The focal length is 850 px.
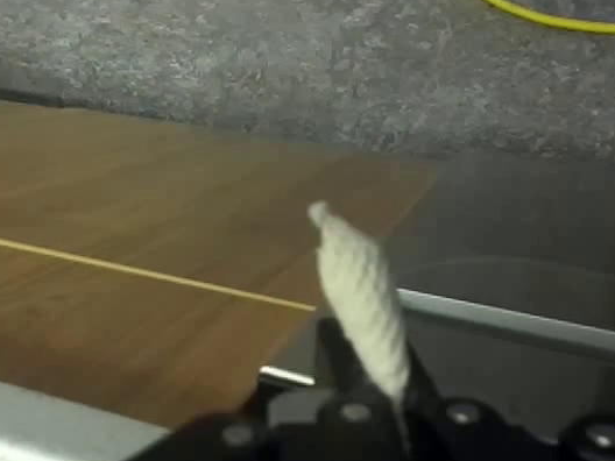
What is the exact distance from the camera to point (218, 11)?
1.049 m

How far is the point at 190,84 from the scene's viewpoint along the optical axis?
1.073 m

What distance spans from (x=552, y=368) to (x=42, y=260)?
238 mm

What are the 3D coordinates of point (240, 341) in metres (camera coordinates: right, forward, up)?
(-0.026, 0.328, -0.043)

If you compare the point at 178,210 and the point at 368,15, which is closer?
the point at 178,210

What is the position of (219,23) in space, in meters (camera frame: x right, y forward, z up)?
(-0.109, 1.051, 0.253)

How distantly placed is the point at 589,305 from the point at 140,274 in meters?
0.196

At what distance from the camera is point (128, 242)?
1.478 ft

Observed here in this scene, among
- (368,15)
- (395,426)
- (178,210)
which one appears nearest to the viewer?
(395,426)

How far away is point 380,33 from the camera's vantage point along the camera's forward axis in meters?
1.004

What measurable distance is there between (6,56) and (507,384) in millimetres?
1033

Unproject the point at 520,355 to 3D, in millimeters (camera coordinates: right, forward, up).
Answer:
(69, 293, -42)

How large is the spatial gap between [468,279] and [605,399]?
0.120 meters

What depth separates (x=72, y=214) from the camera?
50.1cm

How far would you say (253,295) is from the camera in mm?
387

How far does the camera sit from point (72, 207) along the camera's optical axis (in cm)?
51.5

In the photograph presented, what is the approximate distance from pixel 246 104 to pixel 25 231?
2.090ft

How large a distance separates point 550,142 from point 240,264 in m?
0.624

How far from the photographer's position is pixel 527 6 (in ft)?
3.149

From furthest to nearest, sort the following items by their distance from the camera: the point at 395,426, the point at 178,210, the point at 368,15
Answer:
the point at 368,15
the point at 178,210
the point at 395,426

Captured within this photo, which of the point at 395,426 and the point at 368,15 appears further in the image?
the point at 368,15

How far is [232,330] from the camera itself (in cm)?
33.8
